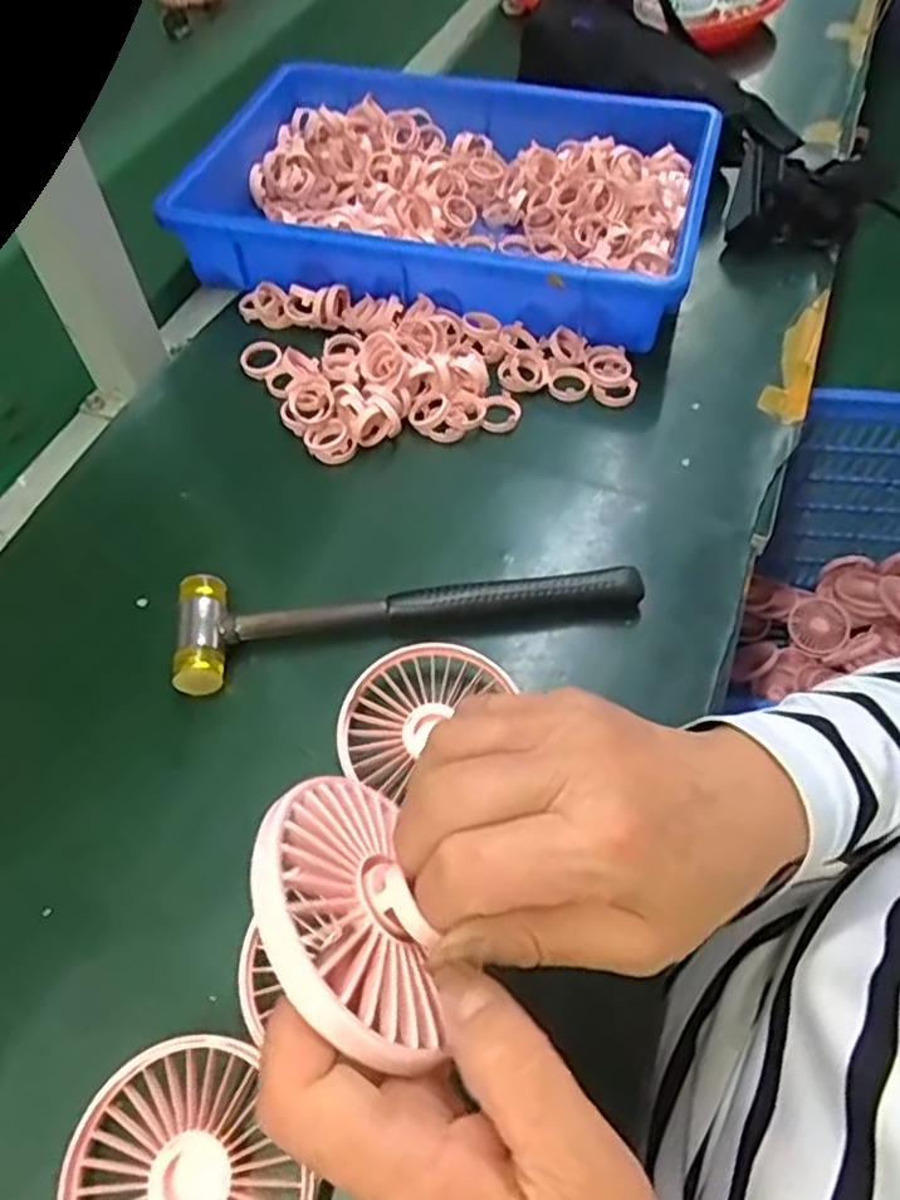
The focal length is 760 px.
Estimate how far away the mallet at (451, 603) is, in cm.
40.4
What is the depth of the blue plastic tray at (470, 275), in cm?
57.4
